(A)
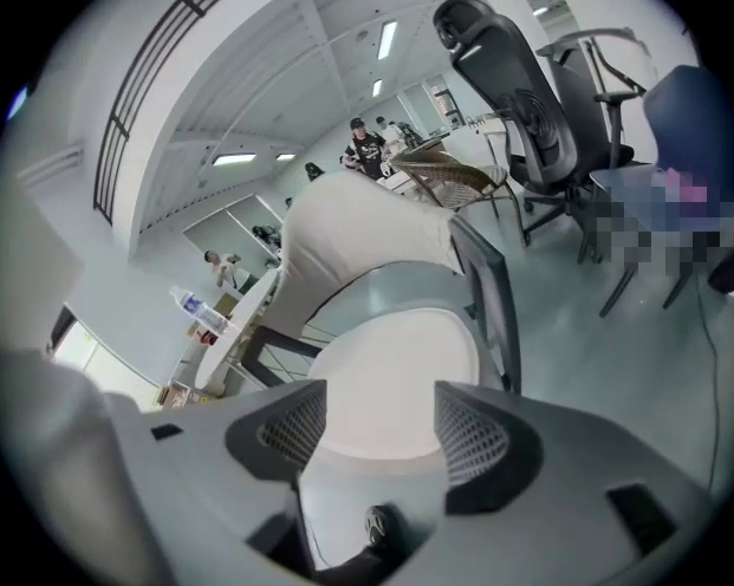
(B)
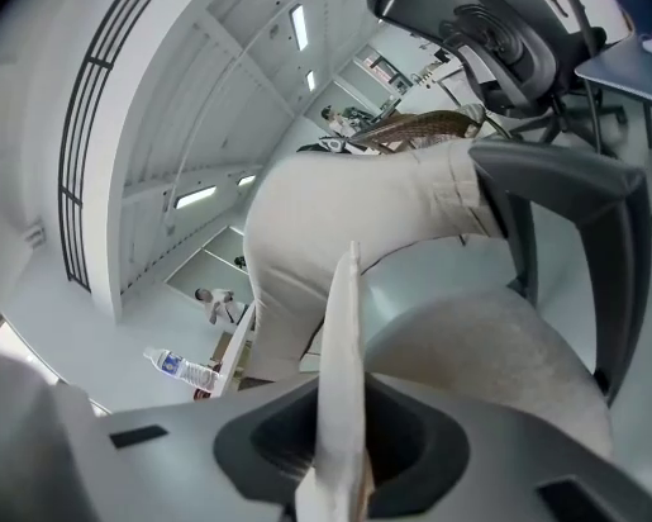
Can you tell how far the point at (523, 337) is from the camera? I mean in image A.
1.9ft
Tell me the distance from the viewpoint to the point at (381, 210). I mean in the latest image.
0.8ft
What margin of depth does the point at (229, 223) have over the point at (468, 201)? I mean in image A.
9.3ft
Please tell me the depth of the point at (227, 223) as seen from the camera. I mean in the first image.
11.4ft
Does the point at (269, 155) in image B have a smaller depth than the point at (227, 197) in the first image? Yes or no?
no
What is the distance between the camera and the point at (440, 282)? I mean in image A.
3.4ft
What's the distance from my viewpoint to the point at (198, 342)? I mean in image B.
9.1ft
